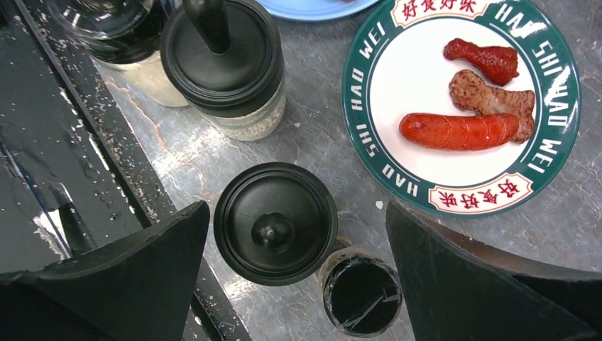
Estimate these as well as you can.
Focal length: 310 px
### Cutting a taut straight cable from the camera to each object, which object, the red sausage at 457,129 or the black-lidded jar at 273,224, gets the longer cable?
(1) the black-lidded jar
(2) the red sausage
2

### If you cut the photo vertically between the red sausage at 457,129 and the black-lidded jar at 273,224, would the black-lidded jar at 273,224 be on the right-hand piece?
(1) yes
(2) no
2

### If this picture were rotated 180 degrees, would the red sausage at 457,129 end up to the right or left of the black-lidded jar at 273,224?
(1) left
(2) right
1

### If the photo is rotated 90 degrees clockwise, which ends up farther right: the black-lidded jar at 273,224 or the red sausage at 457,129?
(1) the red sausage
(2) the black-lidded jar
1

